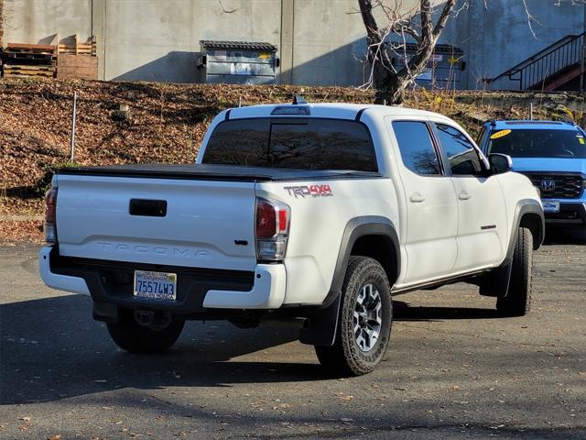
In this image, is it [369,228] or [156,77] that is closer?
[369,228]

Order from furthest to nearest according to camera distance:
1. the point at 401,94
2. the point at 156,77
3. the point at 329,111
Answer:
the point at 156,77
the point at 401,94
the point at 329,111

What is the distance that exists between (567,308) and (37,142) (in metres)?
13.6

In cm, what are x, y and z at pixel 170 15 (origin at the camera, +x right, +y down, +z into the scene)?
(-425, -711, 3250)

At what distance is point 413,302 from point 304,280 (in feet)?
13.7

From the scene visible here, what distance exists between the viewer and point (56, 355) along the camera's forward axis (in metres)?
7.34

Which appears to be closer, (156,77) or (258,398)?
(258,398)

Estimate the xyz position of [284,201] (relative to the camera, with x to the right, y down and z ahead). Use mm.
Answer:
(-55, -118, 5867)

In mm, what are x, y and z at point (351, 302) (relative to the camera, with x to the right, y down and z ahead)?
(403, 575, 6488)

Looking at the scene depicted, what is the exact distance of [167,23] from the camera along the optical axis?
1278 inches

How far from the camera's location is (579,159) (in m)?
15.2

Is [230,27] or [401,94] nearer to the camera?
[401,94]

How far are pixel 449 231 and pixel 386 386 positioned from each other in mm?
1803

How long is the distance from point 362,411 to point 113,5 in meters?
28.5

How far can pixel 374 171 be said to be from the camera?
7199 millimetres

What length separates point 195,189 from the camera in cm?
607

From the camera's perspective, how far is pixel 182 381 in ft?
21.6

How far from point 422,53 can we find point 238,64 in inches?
526

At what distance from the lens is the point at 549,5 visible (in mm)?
35562

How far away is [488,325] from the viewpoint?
28.8 ft

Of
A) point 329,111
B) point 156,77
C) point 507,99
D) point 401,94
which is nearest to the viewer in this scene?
point 329,111

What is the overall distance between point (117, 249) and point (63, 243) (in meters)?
0.52

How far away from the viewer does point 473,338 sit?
26.9 feet
